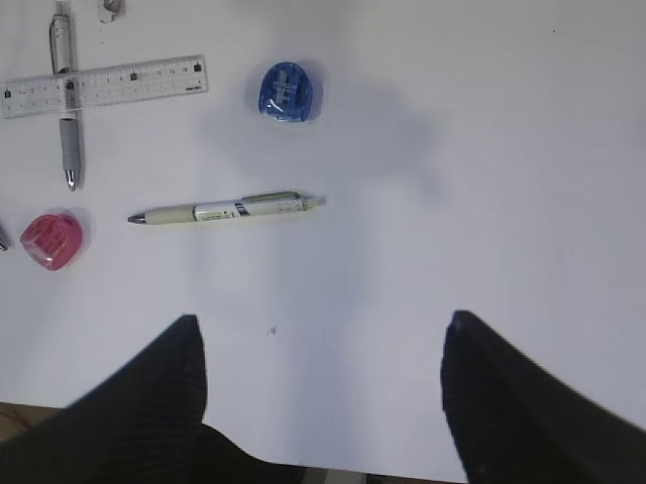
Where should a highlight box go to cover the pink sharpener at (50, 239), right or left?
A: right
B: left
B: left
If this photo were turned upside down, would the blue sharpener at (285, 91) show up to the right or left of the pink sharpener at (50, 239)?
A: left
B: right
A: left
